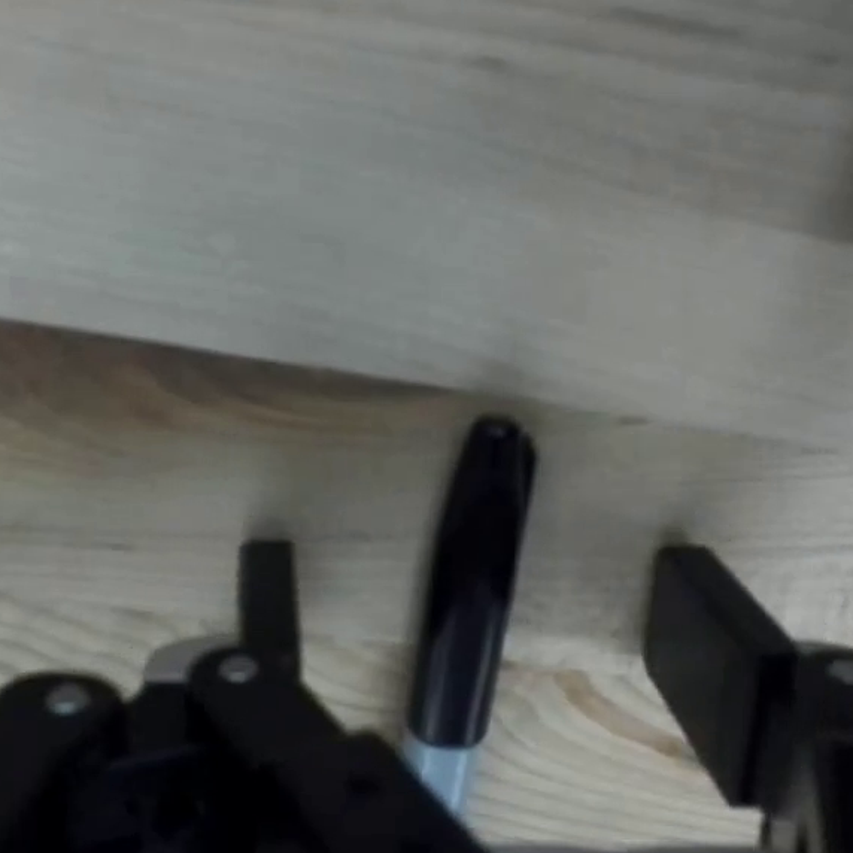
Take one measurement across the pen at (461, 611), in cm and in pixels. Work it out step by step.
Physical size ≈ 1.3 cm
Opposite edges: (422, 604), (509, 620)
Size in the image = sqrt((509 - 422)^2 + (620 - 604)^2) = 88 px
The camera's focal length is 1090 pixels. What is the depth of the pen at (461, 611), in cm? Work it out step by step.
Distance = focal length * physical size / size in the image = 1090 * 1.3 / 88 = 16.1 cm
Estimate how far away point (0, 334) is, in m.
0.151
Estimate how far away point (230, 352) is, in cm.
15.3
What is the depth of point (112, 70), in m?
0.139
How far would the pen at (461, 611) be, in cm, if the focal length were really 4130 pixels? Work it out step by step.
Distance = focal length * physical size / size in the image = 4130 * 1.3 / 88 = 61.0 cm
